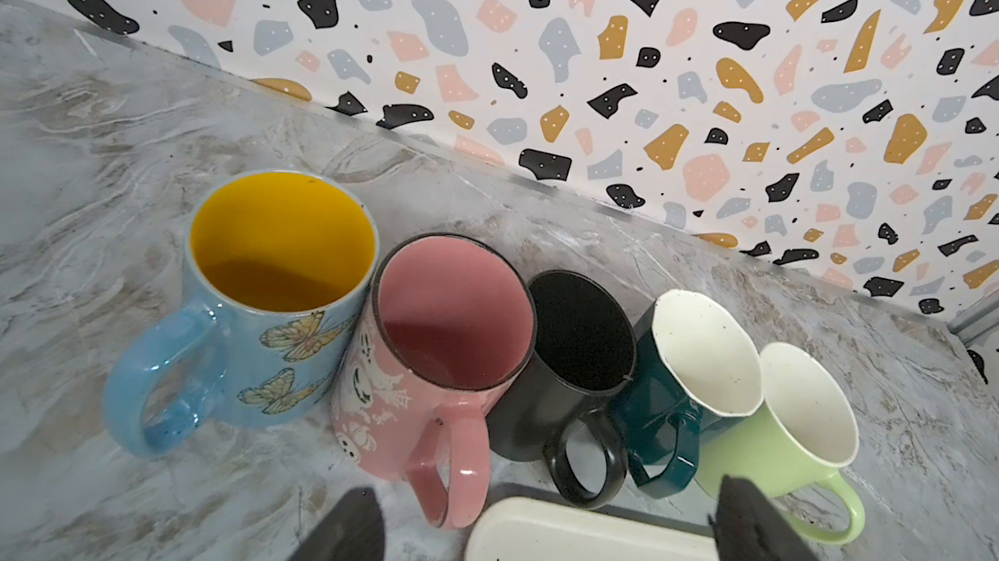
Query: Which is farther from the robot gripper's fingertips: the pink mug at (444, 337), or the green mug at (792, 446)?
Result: the green mug
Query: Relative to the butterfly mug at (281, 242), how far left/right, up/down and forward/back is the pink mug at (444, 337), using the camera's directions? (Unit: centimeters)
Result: right by 8.2 centimeters, down by 5.9 centimeters, forward by 4.5 centimeters
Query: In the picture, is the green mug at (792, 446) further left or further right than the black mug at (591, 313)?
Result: right
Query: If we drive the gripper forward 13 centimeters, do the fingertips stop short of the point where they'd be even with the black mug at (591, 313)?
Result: yes
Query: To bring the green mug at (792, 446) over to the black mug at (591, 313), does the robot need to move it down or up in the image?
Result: up
